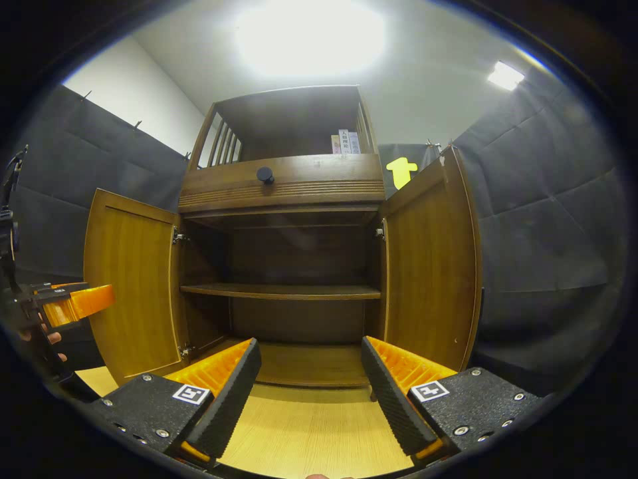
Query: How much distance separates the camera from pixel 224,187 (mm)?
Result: From where the picture was taken, pixel 224,187 is about 501 mm away.
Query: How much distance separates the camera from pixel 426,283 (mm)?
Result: From where the picture was taken, pixel 426,283 is about 266 mm away.
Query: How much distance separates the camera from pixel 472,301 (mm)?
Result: From where the picture was taken, pixel 472,301 is about 164 mm away.
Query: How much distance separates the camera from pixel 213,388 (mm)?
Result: From where the picture was taken, pixel 213,388 is about 72 mm away.
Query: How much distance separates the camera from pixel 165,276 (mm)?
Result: From where the picture was taken, pixel 165,276 is about 438 mm away.
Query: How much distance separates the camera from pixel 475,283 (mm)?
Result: From where the picture was taken, pixel 475,283 is about 164 mm away.
